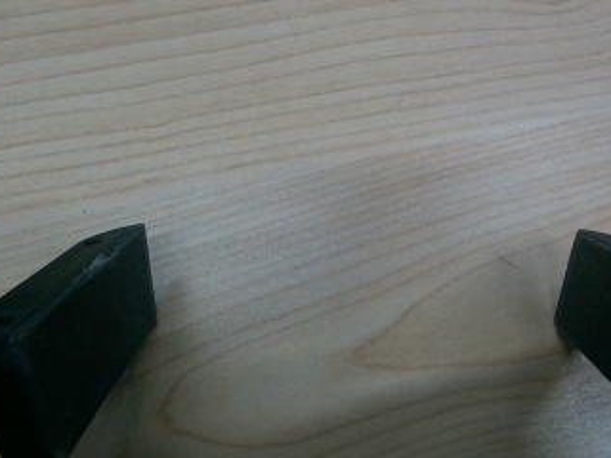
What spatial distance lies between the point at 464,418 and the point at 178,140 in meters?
0.102

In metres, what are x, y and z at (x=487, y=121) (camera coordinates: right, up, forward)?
(0.054, 0.032, 0.120)

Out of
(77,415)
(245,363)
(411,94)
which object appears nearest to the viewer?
(77,415)

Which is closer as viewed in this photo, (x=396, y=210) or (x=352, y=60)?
(x=396, y=210)

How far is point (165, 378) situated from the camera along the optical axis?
9.3 centimetres

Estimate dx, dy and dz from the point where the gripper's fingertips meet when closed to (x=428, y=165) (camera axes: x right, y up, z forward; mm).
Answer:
(21, 24, 2)

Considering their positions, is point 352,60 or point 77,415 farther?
point 352,60

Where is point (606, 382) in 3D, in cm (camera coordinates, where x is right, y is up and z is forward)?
(6.7, -3.4, 9.0)

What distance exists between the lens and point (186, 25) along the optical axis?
0.138 meters

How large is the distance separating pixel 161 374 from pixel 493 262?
0.084 metres

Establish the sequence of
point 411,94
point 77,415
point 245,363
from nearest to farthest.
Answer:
point 77,415 → point 245,363 → point 411,94

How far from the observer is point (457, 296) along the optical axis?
99 mm

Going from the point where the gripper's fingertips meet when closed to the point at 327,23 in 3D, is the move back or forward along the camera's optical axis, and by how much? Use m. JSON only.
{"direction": "forward", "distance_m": 0.025}

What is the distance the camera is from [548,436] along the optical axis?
0.282 ft

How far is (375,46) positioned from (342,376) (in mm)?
101

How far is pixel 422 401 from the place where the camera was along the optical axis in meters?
0.089

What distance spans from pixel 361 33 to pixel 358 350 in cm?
10.1

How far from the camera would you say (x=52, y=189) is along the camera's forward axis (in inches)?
4.45

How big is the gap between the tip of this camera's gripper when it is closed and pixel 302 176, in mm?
25

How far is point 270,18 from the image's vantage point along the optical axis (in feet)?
0.454

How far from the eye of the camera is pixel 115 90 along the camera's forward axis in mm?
127

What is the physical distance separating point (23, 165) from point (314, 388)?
10.0 centimetres

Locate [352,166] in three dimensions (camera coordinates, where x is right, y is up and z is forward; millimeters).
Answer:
(13, 17, 114)

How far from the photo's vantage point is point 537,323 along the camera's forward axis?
0.096 metres

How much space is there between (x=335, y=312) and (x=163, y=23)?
4.38 inches

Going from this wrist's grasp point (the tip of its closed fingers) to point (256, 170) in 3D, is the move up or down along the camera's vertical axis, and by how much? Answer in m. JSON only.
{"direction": "up", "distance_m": 0.023}

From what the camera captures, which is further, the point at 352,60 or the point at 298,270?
the point at 352,60
